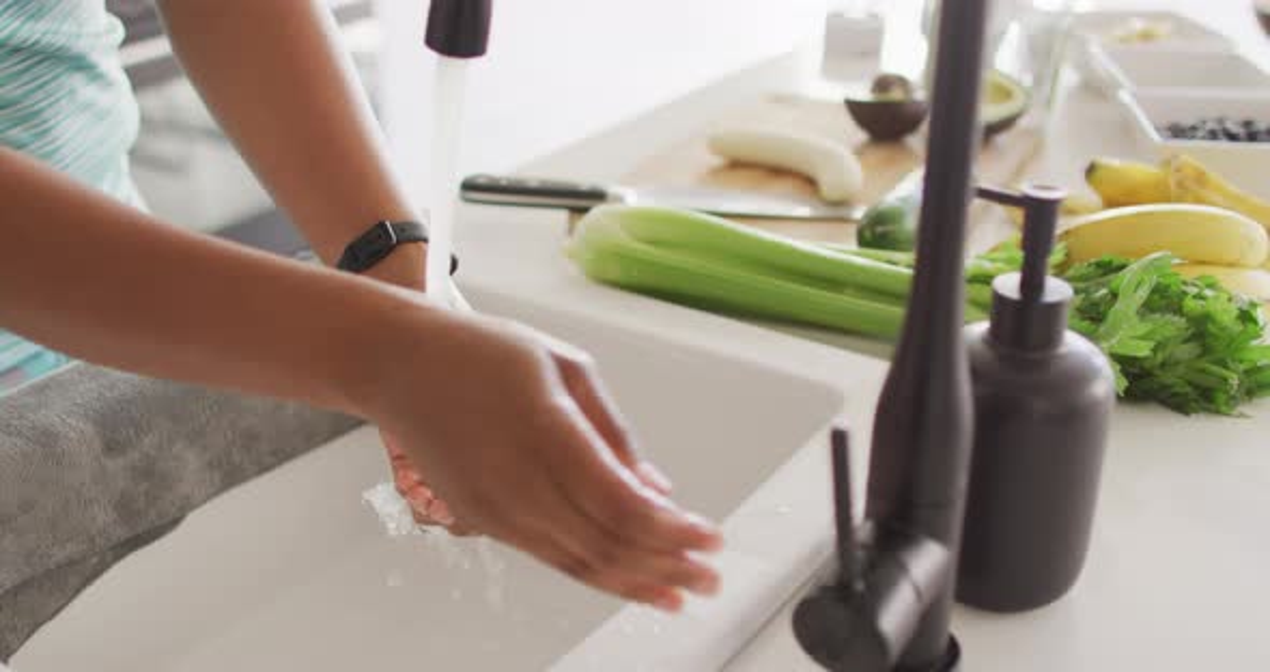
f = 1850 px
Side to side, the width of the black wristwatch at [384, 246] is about 17 millimetres.
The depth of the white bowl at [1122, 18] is 1629 millimetres.
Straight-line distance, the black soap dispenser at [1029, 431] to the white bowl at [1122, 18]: 957 millimetres.
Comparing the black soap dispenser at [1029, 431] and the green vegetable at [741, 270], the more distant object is the green vegetable.
